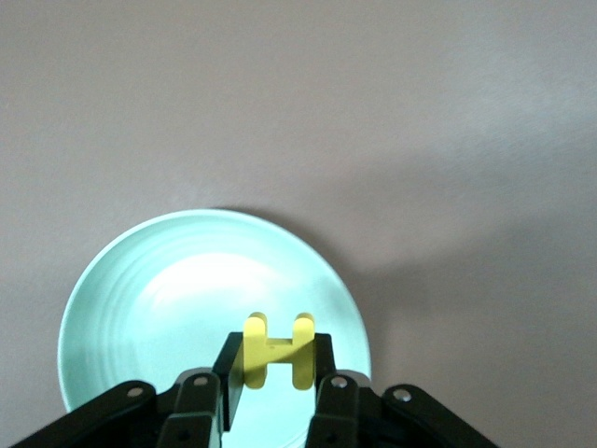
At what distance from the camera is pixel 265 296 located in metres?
0.24

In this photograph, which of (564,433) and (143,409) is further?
(564,433)

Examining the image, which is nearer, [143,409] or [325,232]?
[143,409]

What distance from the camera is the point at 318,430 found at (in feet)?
0.29

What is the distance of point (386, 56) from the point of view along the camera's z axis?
23.3cm

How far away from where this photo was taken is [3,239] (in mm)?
257

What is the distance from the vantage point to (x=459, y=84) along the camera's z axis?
23.1 centimetres

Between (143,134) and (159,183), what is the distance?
0.115 feet

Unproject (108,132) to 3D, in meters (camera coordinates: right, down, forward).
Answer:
(-0.133, -0.066, 0.248)

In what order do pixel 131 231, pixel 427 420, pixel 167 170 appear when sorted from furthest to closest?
pixel 167 170 → pixel 131 231 → pixel 427 420

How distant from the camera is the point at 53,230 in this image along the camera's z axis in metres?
0.25

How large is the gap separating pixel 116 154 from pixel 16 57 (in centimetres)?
9.7

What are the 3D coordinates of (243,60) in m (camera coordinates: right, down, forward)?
(-0.038, -0.111, 0.239)

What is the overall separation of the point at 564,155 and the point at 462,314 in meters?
0.12

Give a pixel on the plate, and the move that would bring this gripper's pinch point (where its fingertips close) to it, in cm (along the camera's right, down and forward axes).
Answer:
(159, 290), offset (-8.7, -2.0, 8.1)

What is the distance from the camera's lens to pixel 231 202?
0.803 ft

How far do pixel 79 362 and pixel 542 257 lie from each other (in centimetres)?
31.3

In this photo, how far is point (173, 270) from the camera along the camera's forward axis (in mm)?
243
